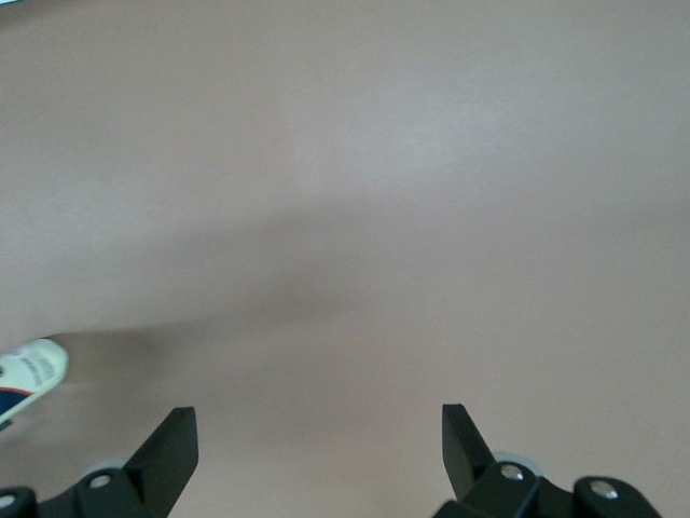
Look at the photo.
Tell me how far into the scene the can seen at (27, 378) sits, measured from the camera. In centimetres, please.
Roughly 50.2 cm.
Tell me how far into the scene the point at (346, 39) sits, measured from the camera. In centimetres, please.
Roughly 49.6 cm.
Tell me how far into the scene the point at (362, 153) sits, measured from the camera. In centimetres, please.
Roughly 52.1 cm.
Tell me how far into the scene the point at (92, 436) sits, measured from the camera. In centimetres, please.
Roughly 61.0 cm.
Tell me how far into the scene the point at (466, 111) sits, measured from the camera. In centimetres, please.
Roughly 50.7 cm.
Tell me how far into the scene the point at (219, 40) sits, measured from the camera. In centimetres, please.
Roughly 50.0 cm.
